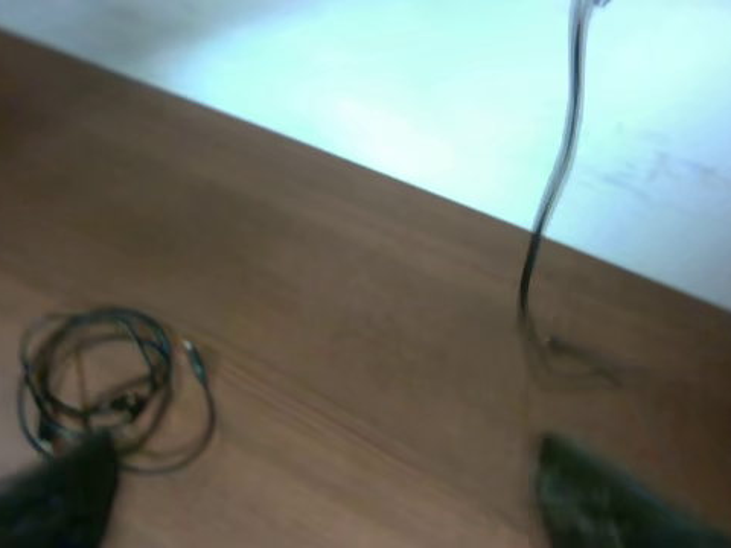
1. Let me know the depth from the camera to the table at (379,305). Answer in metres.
roughly 0.668 m
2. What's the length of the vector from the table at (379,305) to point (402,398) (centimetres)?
roughly 13.1 cm
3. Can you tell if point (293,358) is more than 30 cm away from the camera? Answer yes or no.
yes
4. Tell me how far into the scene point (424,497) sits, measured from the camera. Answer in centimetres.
roughly 53.4 cm
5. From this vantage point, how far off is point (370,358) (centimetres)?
roughly 62.0 cm
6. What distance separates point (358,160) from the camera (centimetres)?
roughly 81.7 cm
